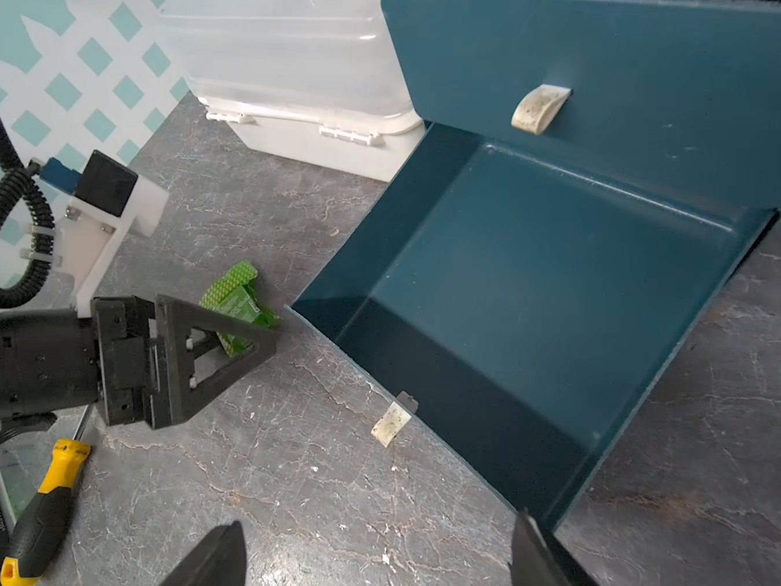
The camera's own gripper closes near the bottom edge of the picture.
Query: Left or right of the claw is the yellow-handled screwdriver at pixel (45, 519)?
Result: Left.
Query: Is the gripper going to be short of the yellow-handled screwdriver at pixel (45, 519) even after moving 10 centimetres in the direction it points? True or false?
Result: True.
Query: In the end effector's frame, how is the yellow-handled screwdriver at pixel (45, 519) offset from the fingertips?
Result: 26.9 centimetres to the left, 18.0 centimetres down, 15.8 centimetres forward.
